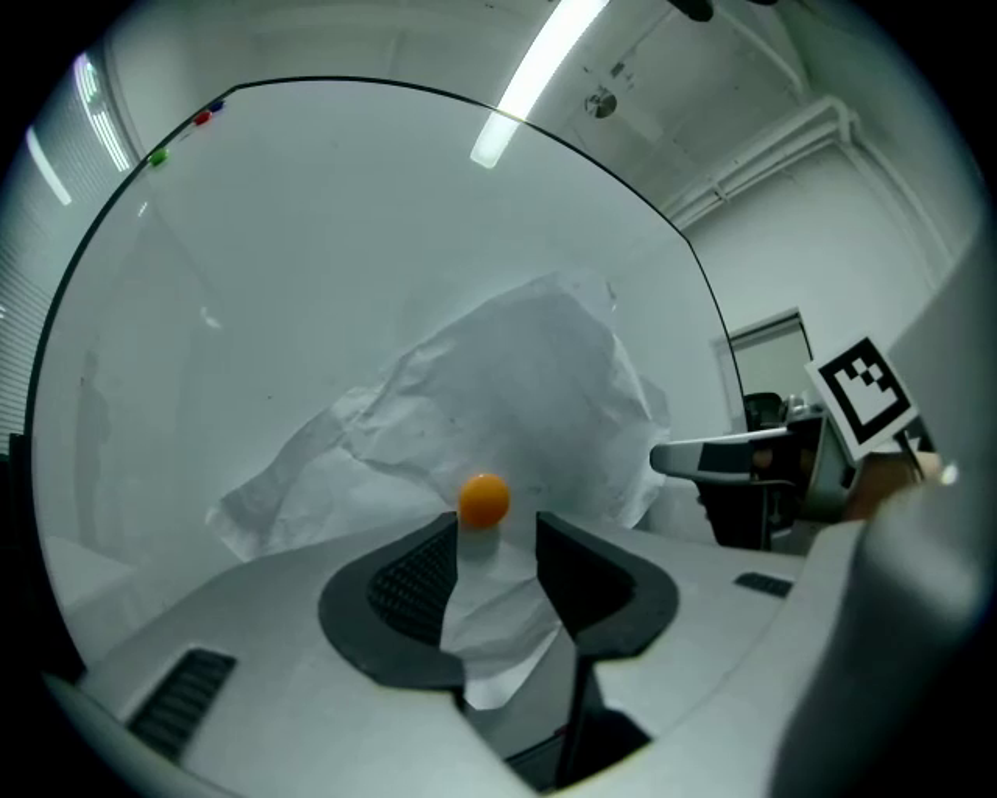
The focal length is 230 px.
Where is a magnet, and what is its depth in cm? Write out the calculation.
Pixel: (485, 501)
Endpoints: (483, 474), (483, 529)
Span in the image = 529 - 474 = 55 px
Actual span ~ 3.1 cm
Depth = focal length * actual span / span in the image = 230 * 3.1 / 55 = 13.0 cm
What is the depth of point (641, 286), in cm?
27.3
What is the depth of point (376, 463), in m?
0.11
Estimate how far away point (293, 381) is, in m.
0.10
